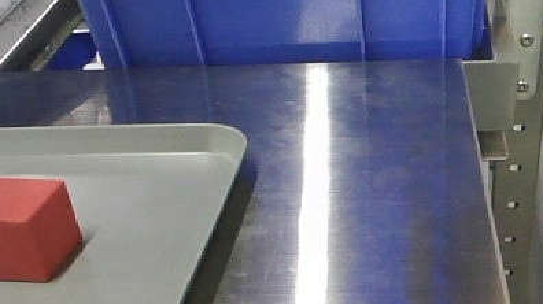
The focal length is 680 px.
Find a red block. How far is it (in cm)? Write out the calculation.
Position in the image: (18, 228)
Opposite edges: (17, 178), (17, 280)
Apparent size = 280 - 178 = 102 px
Actual size ≈ 4.8 cm
Distance from the camera = focal length · actual size / apparent size = 680 · 4.8 / 102 = 32.0 cm
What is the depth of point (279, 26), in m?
0.546
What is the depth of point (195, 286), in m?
0.321
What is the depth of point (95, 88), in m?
0.532
